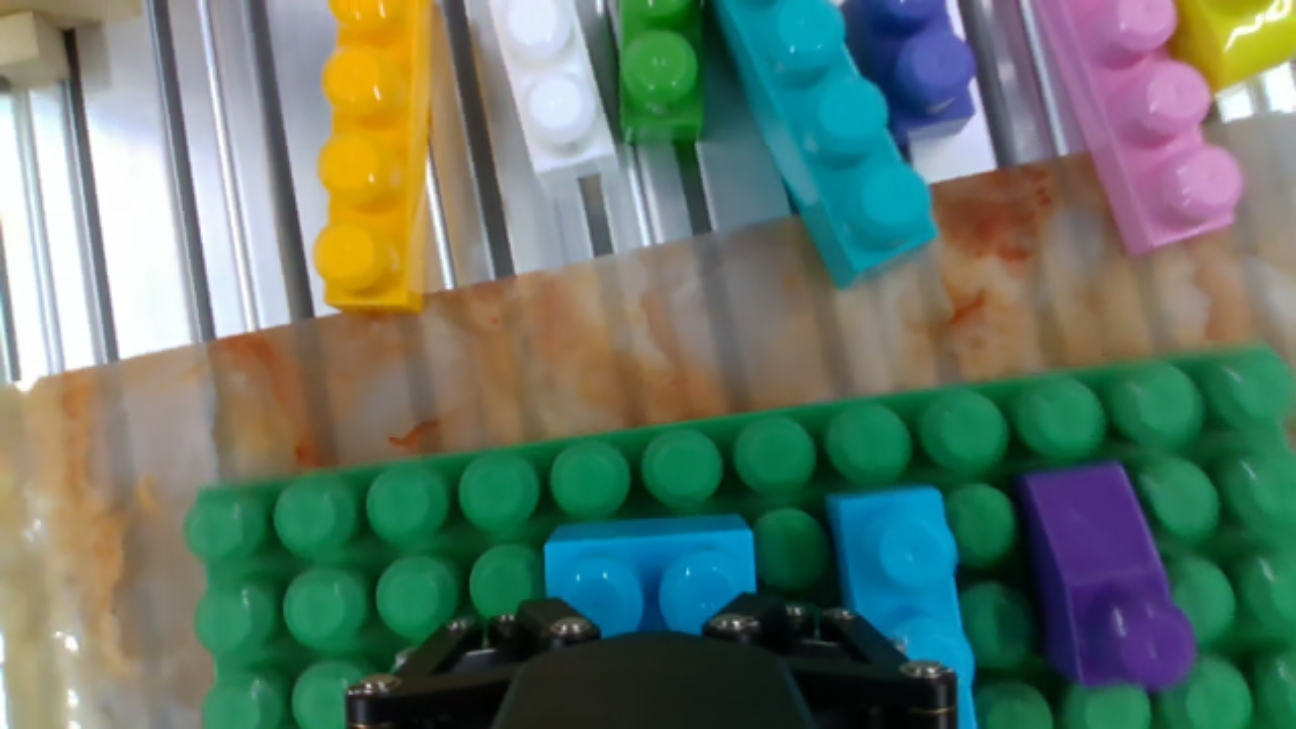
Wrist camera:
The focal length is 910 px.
* **approx. length of the purple brick (cm):** 6.2
* **lens-to-purple brick distance (cm):** 26.6
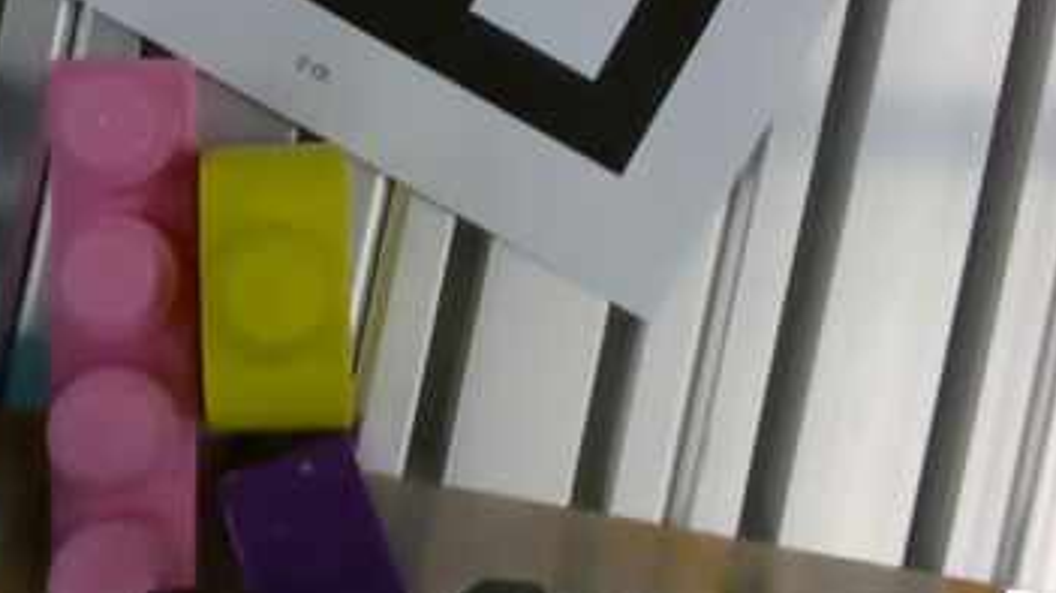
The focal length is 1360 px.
* **approx. length of the yellow block @ column 275, row 290 (cm):** 5.9
* **lens-to-yellow block @ column 275, row 290 distance (cm):** 26.4
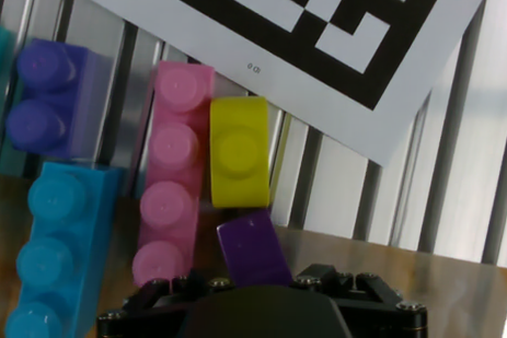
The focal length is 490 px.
* **approx. length of the yellow brick @ column 238, row 150 (cm):** 6.0
* **lens-to-blue brick @ column 60, row 247 distance (cm):** 23.8
